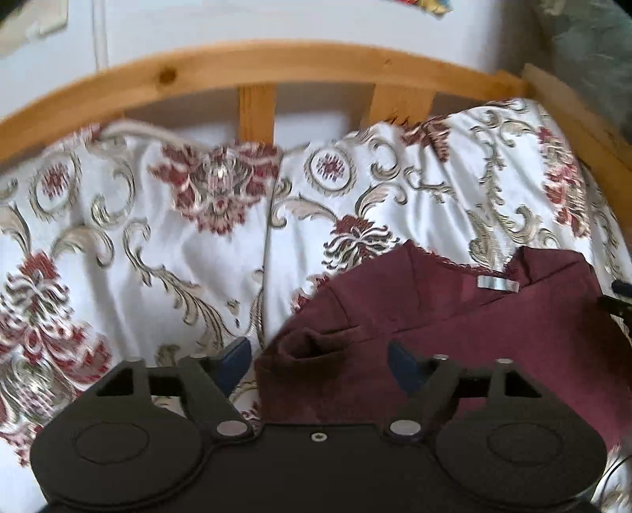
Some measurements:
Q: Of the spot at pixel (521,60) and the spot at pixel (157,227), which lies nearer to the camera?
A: Should be the spot at pixel (157,227).
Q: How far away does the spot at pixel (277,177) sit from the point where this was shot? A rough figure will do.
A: It's 0.33 m away.
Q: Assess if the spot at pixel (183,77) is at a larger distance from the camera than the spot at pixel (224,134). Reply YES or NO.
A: NO
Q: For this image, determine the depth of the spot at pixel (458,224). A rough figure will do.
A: It's about 0.31 m away.
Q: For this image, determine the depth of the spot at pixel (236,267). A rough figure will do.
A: The camera is 0.27 m from the spot at pixel (236,267).
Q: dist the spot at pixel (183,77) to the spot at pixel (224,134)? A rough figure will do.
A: roughly 0.11 m
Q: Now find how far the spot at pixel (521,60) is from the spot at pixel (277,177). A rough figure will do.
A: Best guess: 0.66 m.
